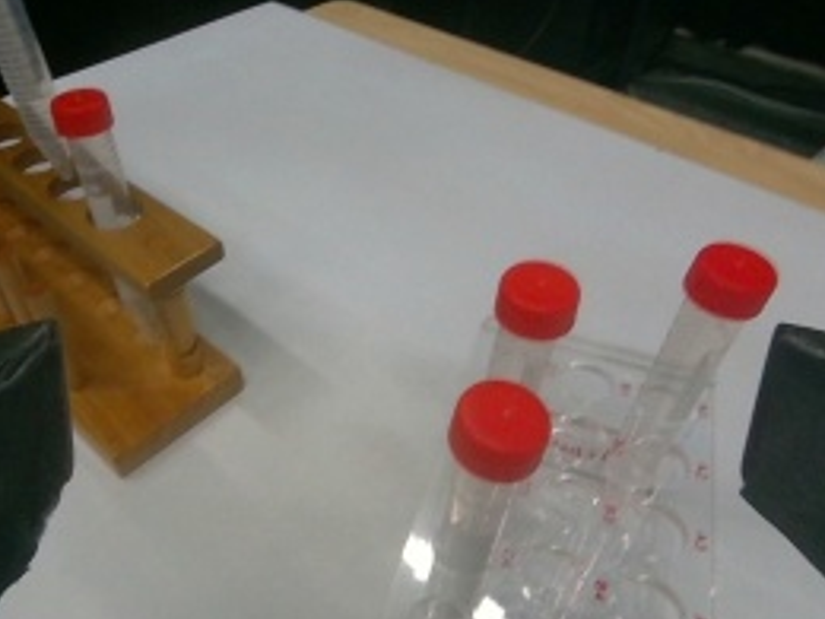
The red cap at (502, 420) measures 2.0cm across.
